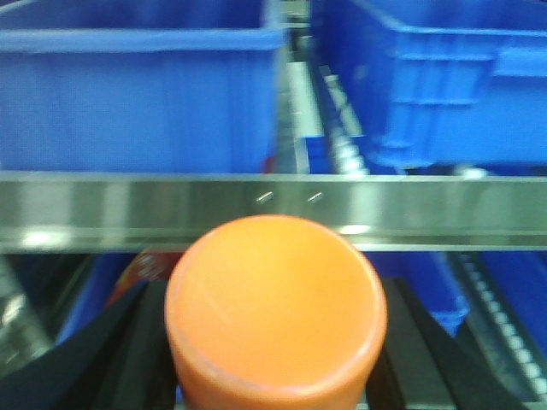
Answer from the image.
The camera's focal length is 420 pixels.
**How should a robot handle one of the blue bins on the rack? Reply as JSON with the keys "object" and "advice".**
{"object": "blue bin", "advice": "Hold it by the rim, keep it level, and lift it clear of the metal rail before moving it."}

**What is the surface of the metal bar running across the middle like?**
Shiny and reflective, with bright highlights

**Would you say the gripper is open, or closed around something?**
Apparently closed around something

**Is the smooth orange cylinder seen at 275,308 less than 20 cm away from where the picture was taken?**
Yes

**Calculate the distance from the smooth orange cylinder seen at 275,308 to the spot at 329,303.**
1.2 cm

